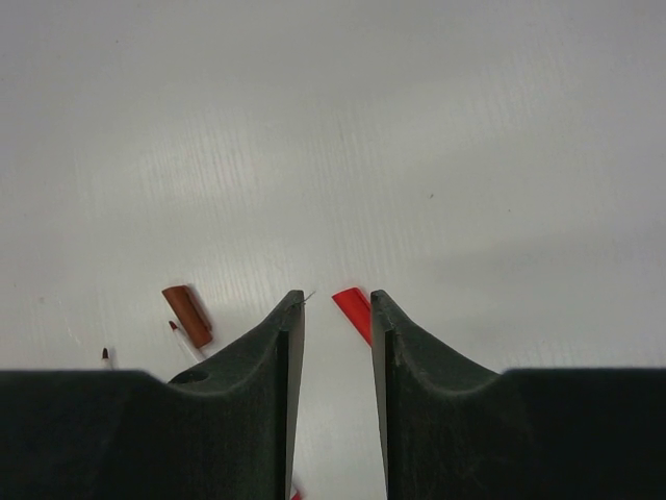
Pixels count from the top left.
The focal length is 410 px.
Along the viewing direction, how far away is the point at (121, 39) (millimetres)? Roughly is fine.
264 millimetres

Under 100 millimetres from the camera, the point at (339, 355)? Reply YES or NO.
NO

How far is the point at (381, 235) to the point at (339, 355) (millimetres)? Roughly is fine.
73 millimetres

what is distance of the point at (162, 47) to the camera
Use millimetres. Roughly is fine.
258 millimetres

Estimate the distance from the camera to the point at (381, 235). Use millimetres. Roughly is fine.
229 millimetres

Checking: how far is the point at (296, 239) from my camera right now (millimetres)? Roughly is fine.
240 millimetres

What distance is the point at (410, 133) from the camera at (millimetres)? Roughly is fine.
225 millimetres

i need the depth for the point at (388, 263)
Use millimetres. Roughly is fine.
228 millimetres

